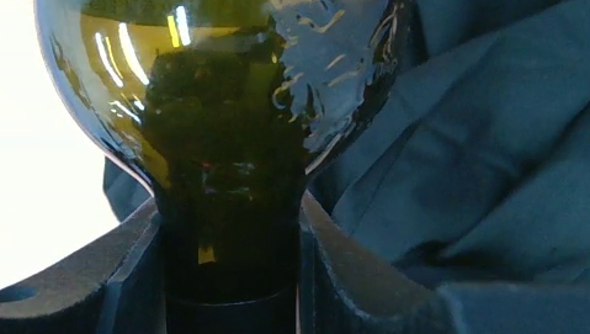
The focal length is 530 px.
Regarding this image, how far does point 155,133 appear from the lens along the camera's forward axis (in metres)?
0.092

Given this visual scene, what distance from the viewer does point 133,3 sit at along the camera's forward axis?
0.082m

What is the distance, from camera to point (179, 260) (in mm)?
108

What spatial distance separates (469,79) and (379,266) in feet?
0.582

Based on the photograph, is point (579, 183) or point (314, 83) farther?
point (579, 183)

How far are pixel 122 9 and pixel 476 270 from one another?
0.747ft

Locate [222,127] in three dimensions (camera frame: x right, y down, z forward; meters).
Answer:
(-0.013, -0.007, 0.091)

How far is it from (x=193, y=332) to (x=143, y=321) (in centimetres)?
1.4

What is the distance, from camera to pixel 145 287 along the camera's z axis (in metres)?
0.099

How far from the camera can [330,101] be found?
0.097 metres

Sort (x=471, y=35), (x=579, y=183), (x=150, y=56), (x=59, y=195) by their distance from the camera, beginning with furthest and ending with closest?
(x=59, y=195)
(x=471, y=35)
(x=579, y=183)
(x=150, y=56)

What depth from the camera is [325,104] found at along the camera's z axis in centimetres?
9.6

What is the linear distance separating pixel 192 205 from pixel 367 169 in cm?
16.9

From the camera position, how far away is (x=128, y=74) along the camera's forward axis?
8.7 centimetres

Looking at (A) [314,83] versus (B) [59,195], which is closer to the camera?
(A) [314,83]

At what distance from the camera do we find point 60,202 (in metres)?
0.470

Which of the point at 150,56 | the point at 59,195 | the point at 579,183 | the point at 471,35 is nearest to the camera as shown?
the point at 150,56

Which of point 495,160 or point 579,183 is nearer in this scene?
point 579,183

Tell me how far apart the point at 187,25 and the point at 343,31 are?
0.027 metres

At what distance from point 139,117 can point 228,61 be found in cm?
1.9

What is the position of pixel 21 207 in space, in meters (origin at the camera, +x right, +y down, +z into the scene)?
(-0.263, 0.039, 0.495)

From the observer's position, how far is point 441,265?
0.265 meters

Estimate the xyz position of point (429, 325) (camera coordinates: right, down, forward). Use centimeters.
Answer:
(1.0, 1.2, 4.2)
